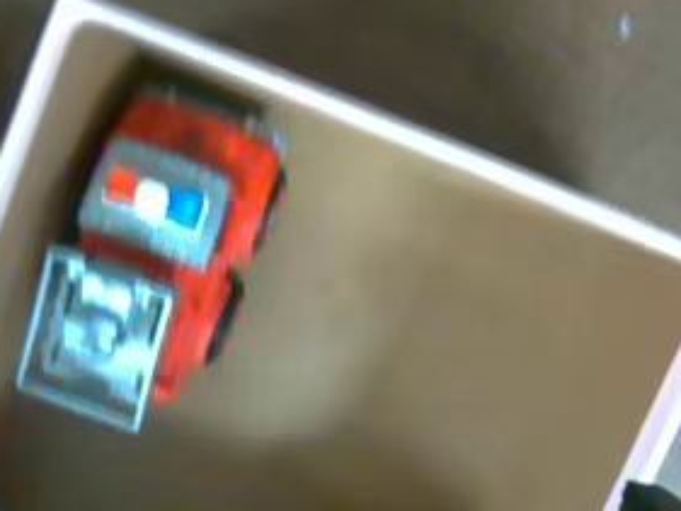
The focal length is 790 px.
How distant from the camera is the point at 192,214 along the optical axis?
22.9 cm

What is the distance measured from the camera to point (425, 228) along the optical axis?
301 millimetres

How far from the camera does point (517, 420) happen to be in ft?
1.020

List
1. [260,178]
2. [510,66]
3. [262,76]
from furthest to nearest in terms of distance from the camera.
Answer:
[510,66] → [260,178] → [262,76]

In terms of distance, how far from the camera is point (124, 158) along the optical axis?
23.0 cm

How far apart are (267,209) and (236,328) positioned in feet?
0.180

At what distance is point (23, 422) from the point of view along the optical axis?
298 millimetres

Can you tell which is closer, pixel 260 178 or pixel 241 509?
pixel 260 178

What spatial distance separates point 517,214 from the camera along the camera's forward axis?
30.2 centimetres

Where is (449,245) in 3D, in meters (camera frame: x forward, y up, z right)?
(0.302, 0.004, 0.041)

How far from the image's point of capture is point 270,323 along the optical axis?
30.3 cm

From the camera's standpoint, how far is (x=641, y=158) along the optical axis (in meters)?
0.302

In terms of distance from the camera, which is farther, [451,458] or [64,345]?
[451,458]

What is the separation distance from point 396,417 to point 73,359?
13.4 cm

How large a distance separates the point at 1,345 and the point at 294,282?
11.0 centimetres

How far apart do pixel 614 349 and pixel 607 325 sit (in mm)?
25

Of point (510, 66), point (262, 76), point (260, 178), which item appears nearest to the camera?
point (262, 76)

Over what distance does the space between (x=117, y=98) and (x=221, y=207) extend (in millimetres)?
60

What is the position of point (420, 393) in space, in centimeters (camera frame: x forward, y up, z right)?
(30.8, -5.3, 3.0)

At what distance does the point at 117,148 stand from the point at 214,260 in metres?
0.044

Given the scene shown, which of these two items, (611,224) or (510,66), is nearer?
(611,224)

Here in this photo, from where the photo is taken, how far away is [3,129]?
0.953ft

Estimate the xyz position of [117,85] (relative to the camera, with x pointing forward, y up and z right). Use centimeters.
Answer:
(25.1, 5.5, -7.3)
